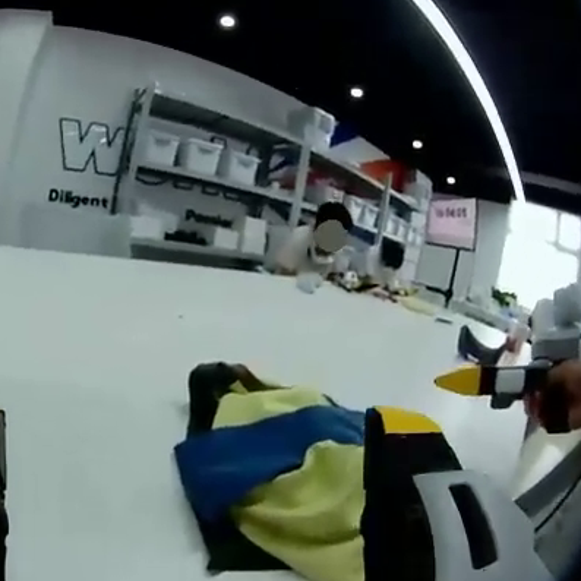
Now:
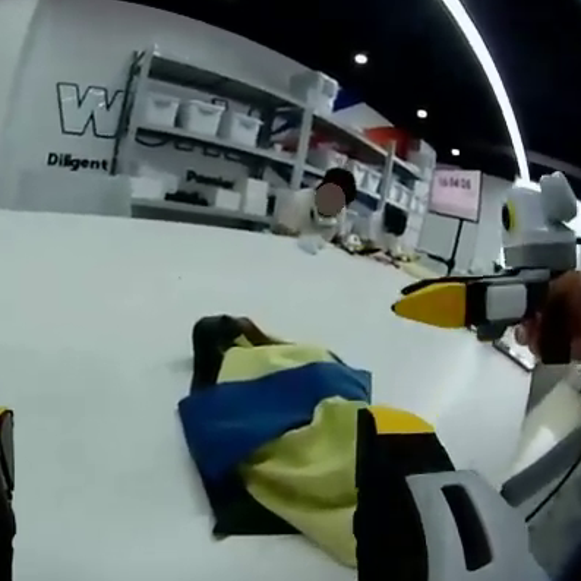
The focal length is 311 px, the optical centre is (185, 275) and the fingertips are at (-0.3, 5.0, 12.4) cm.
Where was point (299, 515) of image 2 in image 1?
[290, 552]
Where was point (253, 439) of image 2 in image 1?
[246, 482]
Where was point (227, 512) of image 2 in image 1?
[221, 551]
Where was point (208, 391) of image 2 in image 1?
[203, 436]
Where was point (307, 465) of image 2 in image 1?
[297, 506]
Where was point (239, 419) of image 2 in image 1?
[233, 463]
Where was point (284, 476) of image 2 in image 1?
[275, 517]
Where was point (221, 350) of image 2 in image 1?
[217, 396]
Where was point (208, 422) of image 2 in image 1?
[203, 466]
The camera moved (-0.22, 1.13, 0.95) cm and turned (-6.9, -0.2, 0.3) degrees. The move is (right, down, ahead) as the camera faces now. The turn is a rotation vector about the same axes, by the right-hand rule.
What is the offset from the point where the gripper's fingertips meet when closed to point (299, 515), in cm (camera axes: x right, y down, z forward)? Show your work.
Same point in image 1: (290, 552)
Lens distortion: too large to triangulate
Depth by eye ≈ 14.6 cm
Right of the camera ≈ 7.3 cm
Down from the camera ≈ 15.5 cm
Offset = (right, down, depth) - fingertips = (7.3, 15.5, 14.6) - (-0.3, 5.0, 12.4) = (7.6, 10.5, 2.2) cm
Between the fingers? no
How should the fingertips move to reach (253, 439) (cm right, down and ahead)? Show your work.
Same point in image 1: (246, 482)
Lens distortion: too large to triangulate
Depth by eye ≈ 17.4 cm
Right of the camera ≈ 4.3 cm
Down from the camera ≈ 10.4 cm
Offset = (right, down, depth) - fingertips = (4.3, 10.4, 17.4) - (-0.3, 5.0, 12.4) = (4.6, 5.4, 5.0) cm
Between the fingers? no
